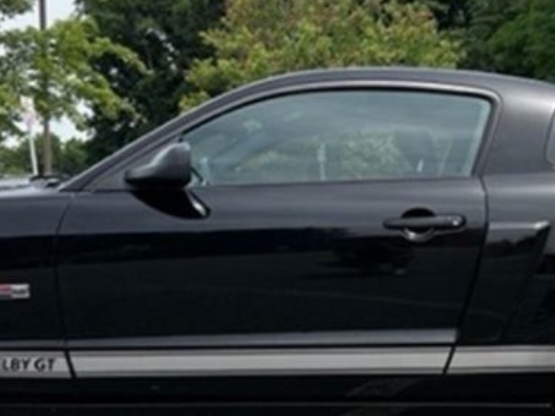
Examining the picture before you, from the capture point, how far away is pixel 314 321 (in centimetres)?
337

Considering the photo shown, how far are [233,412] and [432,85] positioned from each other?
4.54ft

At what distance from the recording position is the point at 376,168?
11.5 ft

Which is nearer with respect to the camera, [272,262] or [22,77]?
[272,262]

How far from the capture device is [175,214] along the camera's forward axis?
3.45m

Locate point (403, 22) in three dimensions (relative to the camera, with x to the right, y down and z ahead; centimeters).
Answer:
(336, -484, 2648)

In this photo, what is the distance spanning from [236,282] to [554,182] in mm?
1155

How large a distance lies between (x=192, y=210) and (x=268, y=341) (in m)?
0.53

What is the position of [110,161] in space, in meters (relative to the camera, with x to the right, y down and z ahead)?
(-0.60, -0.16, 3.62)

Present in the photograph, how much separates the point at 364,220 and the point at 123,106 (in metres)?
16.6

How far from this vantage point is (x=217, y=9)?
161 ft

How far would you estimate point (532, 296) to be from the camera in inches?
130

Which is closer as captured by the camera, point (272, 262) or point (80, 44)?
point (272, 262)

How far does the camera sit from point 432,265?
3337 millimetres

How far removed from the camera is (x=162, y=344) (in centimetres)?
341

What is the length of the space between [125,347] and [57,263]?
0.37 metres

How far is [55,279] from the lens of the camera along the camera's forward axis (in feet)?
11.3

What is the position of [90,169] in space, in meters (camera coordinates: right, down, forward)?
(-0.67, -0.13, 3.59)

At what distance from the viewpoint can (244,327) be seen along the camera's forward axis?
11.1 feet

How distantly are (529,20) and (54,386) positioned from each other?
26497 mm
